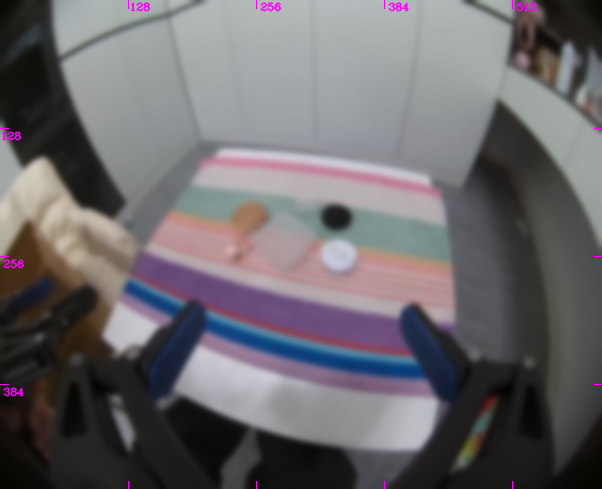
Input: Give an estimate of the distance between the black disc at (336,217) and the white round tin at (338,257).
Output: Roughly 3.4 in in a straight line.
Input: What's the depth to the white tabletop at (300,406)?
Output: That's 9.6 in.
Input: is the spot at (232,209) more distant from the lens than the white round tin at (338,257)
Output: Yes
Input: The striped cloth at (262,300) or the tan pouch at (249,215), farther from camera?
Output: The tan pouch is further away.
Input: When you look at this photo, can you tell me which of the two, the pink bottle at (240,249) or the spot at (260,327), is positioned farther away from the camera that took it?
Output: The pink bottle at (240,249) sits farther back.
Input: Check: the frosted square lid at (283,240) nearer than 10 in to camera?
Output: No
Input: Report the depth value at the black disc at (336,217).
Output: About 15.9 in from the camera.
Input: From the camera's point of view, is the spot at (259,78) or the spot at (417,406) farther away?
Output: The spot at (259,78) is farther.
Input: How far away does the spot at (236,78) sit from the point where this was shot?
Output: Looks like 41.0 in.
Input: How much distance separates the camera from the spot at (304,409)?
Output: 9.5 in.
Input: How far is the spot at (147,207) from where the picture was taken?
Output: About 45.0 in from the camera.
